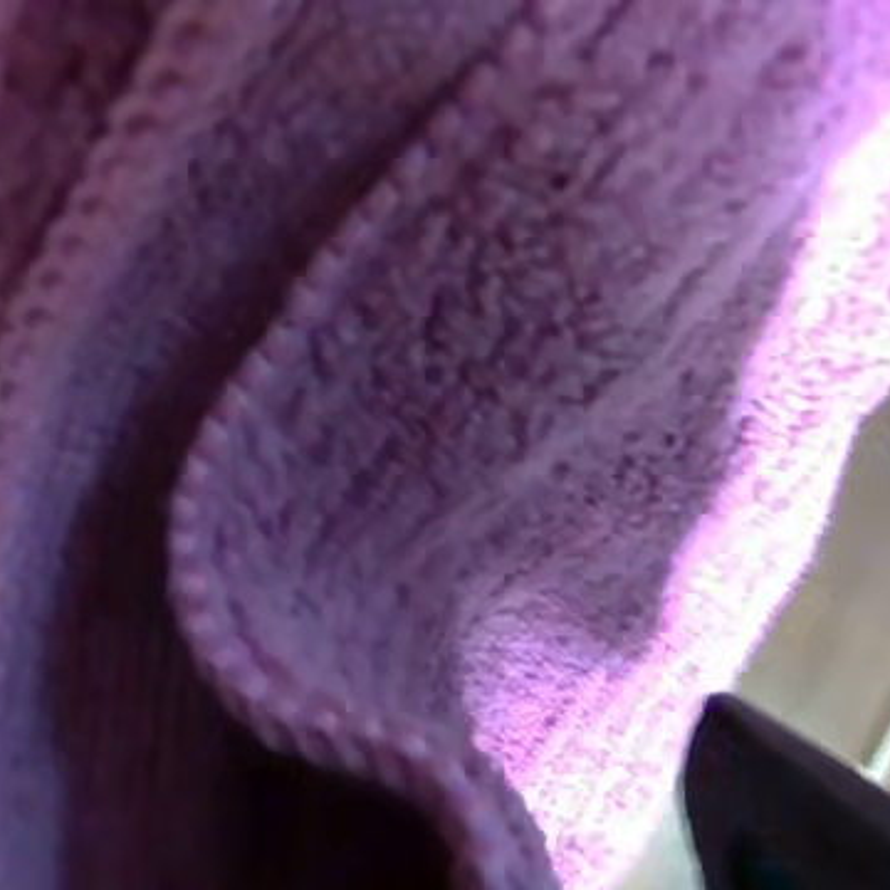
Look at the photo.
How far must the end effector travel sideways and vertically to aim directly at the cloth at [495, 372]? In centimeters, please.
Needs 1.5 centimeters to the right and 4.5 centimeters up to point at the cloth at [495, 372].
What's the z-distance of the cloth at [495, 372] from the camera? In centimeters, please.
Looks like 7.7 centimeters.
